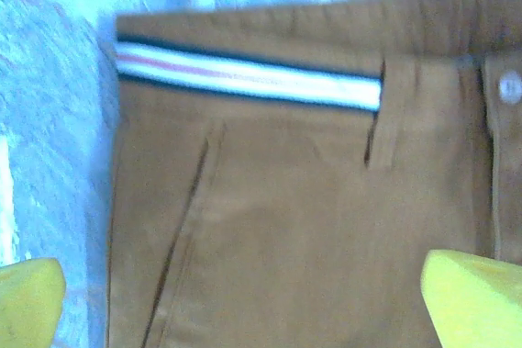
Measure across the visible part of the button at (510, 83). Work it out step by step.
Physical size ≈ 2.1 cm
Edges: (510, 71), (510, 104)
Apparent size = 104 - 71 = 33 px
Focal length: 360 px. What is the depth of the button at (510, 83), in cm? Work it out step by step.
Distance = focal length · physical size / apparent size = 360 · 2.1 / 33 = 22.9 cm
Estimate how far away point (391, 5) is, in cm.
20.6
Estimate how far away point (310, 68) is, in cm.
19.2
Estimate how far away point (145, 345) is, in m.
0.172
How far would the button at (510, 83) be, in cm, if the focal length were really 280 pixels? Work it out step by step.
Distance = focal length · physical size / apparent size = 280 · 2.1 / 33 = 17.8 cm
